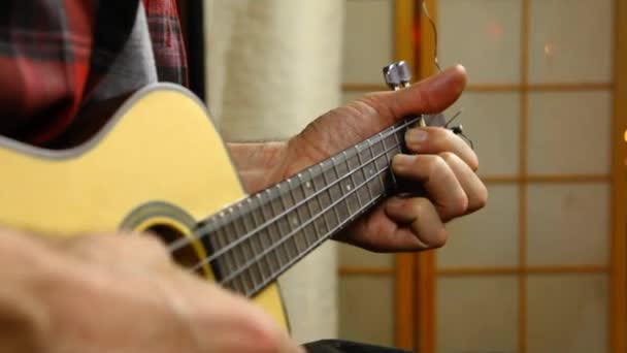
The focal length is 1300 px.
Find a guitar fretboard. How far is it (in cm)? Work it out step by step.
Position in the image: (298, 213)
Edge pixels: (193, 268), (418, 118)
Size in the image = sqrt((418 - 193)^2 + (268 - 118)^2) = 270 px
Physical size ≈ 18.0 cm
Depth = focal length * physical size / size in the image = 1300 * 18.0 / 270 = 86.7 cm
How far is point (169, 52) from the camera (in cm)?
108.4
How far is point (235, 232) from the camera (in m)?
0.795
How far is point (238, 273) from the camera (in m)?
0.795
